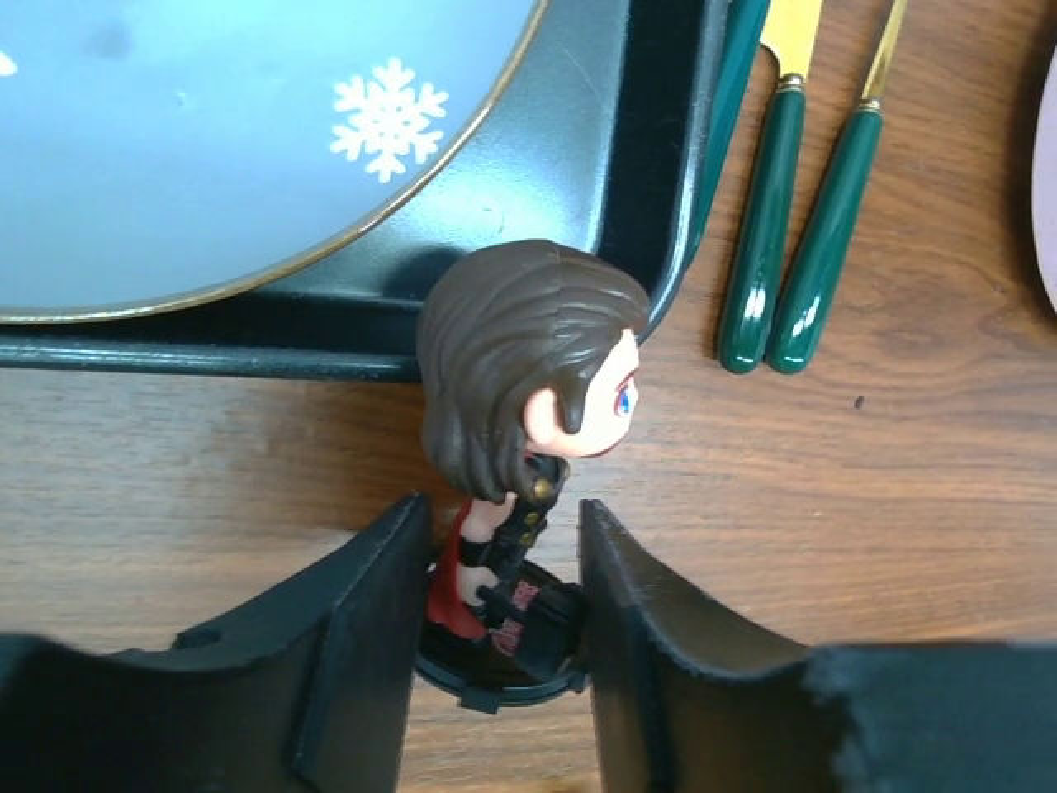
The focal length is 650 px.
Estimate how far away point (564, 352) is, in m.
0.12
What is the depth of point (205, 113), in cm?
13.0
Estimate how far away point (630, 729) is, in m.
0.07
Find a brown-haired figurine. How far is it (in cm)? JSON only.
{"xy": [530, 326], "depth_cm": 11.5}
